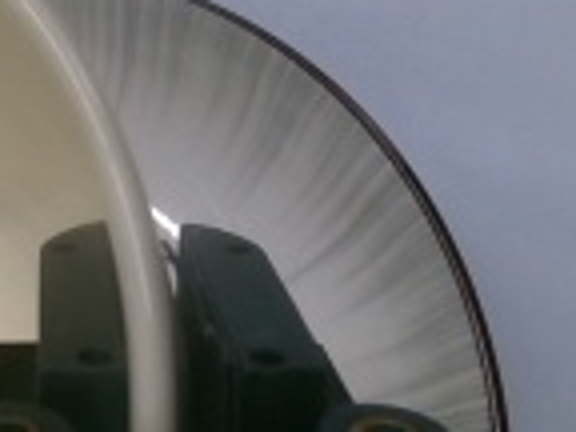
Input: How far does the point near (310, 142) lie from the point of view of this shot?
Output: 15.6 cm.
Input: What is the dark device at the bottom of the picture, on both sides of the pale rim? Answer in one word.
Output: Gripper
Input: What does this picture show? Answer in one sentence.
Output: A dark gripper holds the pale rim of a rounded object in front of a large, shiny, streaked grey round surface with a dark edge, against a plain pale bluish background.
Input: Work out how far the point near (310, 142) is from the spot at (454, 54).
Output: 5.1 cm.
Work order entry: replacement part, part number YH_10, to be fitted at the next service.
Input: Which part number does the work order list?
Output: YH_10
